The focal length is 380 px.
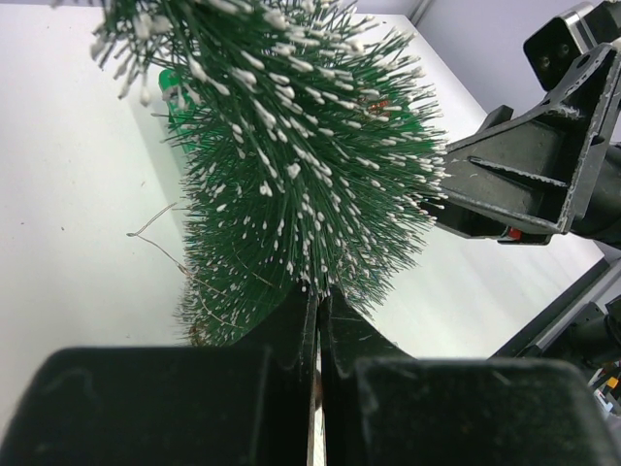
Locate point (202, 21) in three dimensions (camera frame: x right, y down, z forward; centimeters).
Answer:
(-2.5, -4.7, 8.3)

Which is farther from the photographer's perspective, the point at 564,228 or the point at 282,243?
the point at 564,228

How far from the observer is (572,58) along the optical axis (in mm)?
246

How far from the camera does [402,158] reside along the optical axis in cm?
12.5

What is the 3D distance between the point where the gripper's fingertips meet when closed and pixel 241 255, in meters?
0.032

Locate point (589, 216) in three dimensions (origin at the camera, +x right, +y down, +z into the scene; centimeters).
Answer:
(16.6, -1.1, 22.7)

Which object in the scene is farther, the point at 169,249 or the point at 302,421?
the point at 169,249

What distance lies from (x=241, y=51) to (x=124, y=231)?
37.0 centimetres

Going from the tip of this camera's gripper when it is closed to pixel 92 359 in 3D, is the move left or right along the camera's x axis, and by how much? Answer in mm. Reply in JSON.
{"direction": "left", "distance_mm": 21}

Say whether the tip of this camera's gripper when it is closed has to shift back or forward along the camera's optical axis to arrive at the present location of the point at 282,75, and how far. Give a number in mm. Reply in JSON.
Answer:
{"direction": "back", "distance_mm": 54}

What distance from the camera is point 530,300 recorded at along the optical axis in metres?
0.591

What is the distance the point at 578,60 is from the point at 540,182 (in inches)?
2.95

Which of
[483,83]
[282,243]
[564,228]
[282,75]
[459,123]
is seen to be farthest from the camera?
[483,83]

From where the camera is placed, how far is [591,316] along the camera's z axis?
0.608 metres

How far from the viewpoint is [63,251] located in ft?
1.216

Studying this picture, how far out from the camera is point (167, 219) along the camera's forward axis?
43.0 cm

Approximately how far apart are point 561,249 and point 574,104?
1.967 ft

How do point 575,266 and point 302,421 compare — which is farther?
point 575,266

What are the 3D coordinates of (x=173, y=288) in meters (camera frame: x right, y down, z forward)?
(-0.148, 0.057, 0.394)

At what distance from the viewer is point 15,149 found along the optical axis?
1.325ft

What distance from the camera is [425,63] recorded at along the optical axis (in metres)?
0.852

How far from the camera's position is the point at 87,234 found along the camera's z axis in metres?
0.388

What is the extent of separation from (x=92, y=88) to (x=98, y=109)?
0.036 meters

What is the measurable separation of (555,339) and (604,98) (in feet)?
1.588

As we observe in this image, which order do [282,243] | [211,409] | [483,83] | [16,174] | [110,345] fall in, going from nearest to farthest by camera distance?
[211,409] < [282,243] < [110,345] < [16,174] < [483,83]

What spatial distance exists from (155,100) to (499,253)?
571 millimetres

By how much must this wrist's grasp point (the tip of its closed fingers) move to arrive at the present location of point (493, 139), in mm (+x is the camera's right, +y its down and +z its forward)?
(92, -68, 48)
